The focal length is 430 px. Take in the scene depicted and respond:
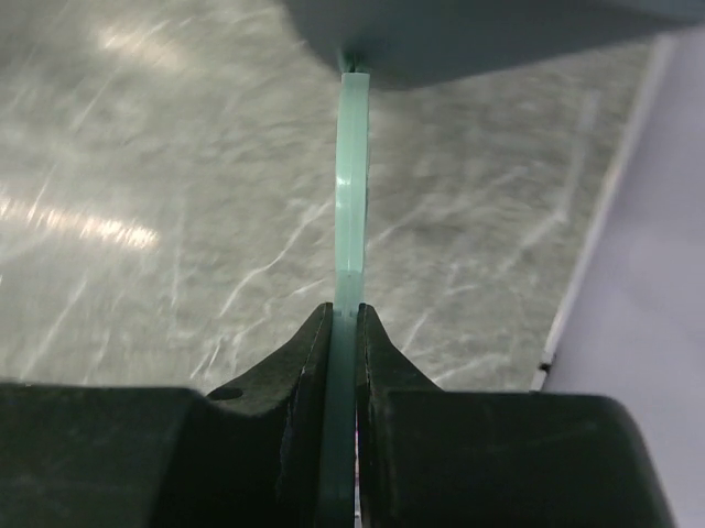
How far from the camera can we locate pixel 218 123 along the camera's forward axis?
29.0 centimetres

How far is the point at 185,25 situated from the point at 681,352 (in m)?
0.409

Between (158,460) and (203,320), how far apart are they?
312 millimetres

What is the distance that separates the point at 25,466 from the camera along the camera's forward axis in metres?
0.030

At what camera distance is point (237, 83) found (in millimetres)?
285

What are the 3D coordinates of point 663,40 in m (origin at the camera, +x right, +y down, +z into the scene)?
(0.233, -0.171, 0.330)

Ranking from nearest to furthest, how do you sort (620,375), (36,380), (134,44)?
(134,44)
(36,380)
(620,375)

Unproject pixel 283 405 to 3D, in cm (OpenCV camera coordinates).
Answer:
(-1.2, 2.2, 6.6)

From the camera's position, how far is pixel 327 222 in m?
0.319

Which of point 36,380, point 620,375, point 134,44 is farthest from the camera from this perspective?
point 620,375

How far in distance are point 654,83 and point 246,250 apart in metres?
0.341

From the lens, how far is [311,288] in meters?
0.330

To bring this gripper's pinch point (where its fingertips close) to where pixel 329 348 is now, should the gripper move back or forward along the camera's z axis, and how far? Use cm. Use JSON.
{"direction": "back", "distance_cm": 3.7}

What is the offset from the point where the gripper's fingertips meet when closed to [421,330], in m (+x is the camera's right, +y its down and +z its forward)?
(0.055, 0.038, 0.205)

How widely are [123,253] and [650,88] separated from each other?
41.6 cm

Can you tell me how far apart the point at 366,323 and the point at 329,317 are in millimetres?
13

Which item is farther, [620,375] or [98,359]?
[620,375]

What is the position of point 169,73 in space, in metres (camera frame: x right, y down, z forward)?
(-0.124, -0.122, 0.277)

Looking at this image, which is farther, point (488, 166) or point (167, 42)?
point (488, 166)

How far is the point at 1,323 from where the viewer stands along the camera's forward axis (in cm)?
29.9

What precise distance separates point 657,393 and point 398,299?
0.207 metres

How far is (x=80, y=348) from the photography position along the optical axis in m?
0.312

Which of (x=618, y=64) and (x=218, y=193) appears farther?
(x=618, y=64)

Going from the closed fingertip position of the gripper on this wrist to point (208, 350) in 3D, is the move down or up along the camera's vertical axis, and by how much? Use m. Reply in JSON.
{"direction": "down", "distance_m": 0.049}

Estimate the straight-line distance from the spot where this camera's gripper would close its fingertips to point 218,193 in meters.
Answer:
0.190

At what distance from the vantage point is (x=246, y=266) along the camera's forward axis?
31.7 cm

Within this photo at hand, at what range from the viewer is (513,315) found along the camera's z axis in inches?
14.41
